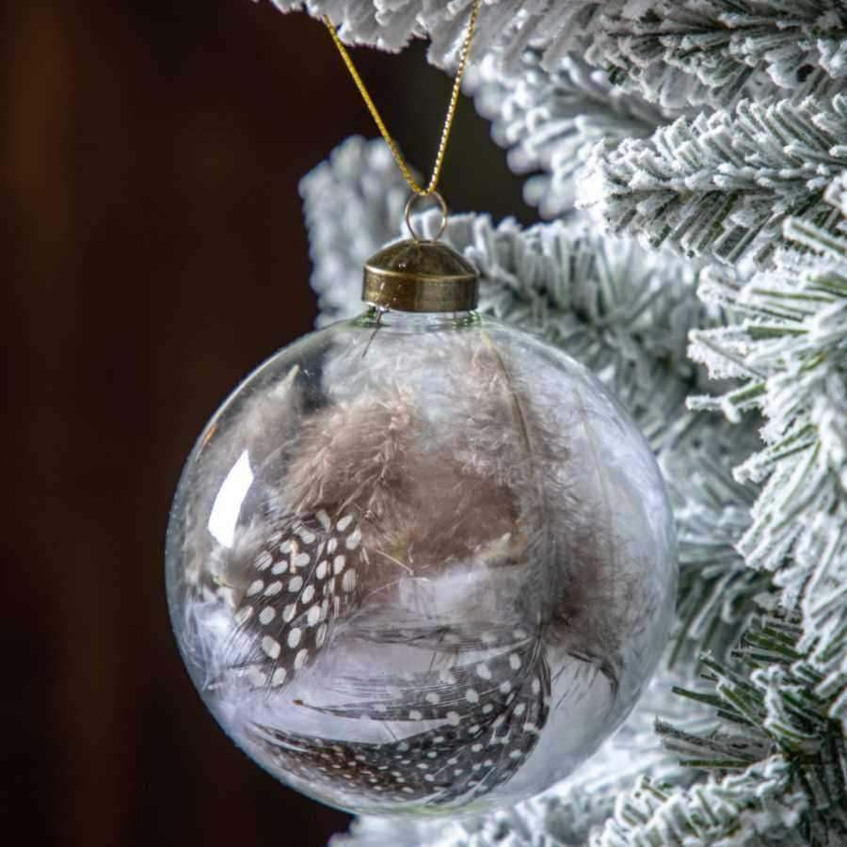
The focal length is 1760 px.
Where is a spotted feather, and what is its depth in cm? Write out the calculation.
Position in the image: (436, 754)
Endpoints: (278, 765), (549, 700)
Size in pixels = √((549 − 278)² + (765 − 700)²) = 279 px
Real size ≈ 4.1 cm
Depth = focal length × real size ÷ size in pixels = 1760 × 4.1 ÷ 279 = 25.9 cm
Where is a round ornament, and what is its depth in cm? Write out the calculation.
Position in the image: (421, 556)
Endpoints: (416, 810), (425, 246)
Size in pixels = √((425 − 416)² + (810 − 246)²) = 564 px
Real size ≈ 8.4 cm
Depth = focal length × real size ÷ size in pixels = 1760 × 8.4 ÷ 564 = 26.2 cm
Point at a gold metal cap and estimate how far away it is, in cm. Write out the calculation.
Position in the image: (420, 278)
Endpoints: (364, 274), (478, 282)
Size in pixels = √((478 − 364)² + (282 − 274)²) = 114 px
Real size ≈ 1.8 cm
Depth = focal length × real size ÷ size in pixels = 1760 × 1.8 ÷ 114 = 27.8 cm
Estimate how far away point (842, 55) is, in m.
0.268
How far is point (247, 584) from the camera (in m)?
0.261
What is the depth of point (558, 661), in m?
0.261
